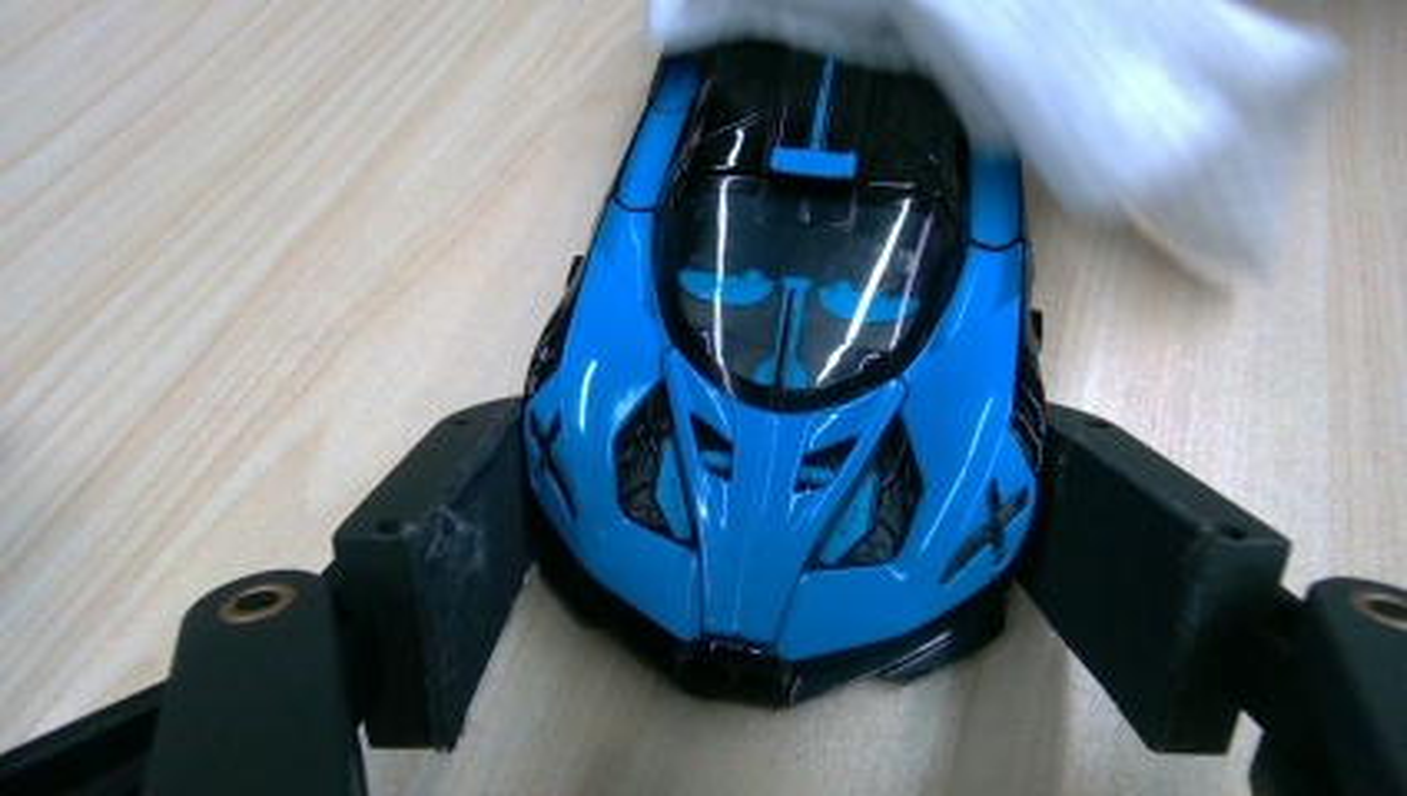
> Guess how far the white wipe at (1156, 97) is from the lens.
Roughly 9.3 cm.
> What's the grasp width for the blue toy car at (784, 409)?
Something like 6.0 cm.
> Quick one: depth of the blue toy car at (784, 409)?
8.2 cm or so.
